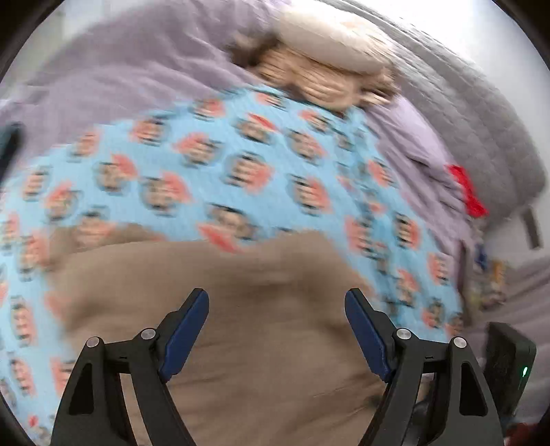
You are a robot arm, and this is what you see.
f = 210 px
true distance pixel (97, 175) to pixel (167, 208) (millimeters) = 162
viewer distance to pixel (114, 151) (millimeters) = 284
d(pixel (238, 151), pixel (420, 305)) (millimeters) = 485
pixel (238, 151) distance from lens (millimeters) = 364
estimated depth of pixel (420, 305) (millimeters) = 352
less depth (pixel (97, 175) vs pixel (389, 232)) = pixel (97, 175)
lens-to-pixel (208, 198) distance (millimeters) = 316
